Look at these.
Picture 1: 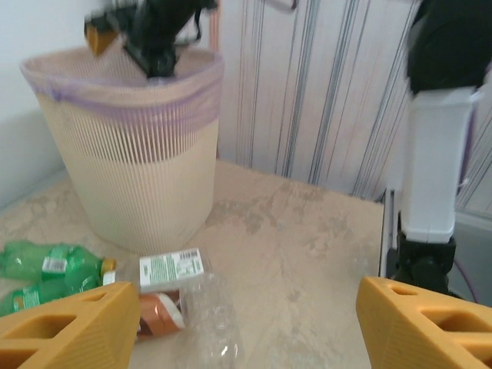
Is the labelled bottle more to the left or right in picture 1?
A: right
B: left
B
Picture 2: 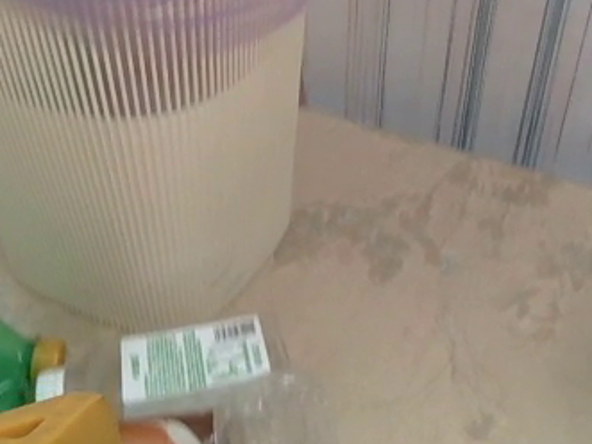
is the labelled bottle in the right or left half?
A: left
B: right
A
